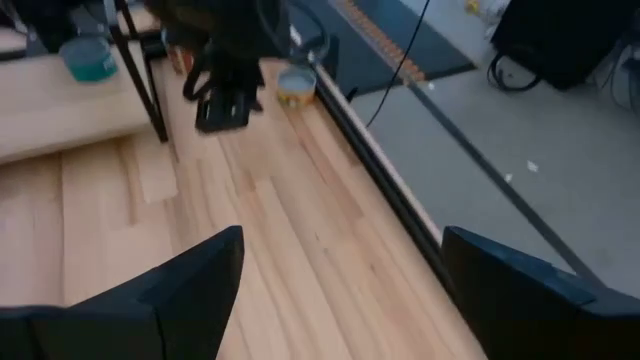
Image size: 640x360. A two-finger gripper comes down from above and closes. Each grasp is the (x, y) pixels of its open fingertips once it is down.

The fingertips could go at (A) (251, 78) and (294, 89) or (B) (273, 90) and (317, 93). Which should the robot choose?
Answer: B

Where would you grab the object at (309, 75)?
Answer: [[271, 91], [319, 93]]

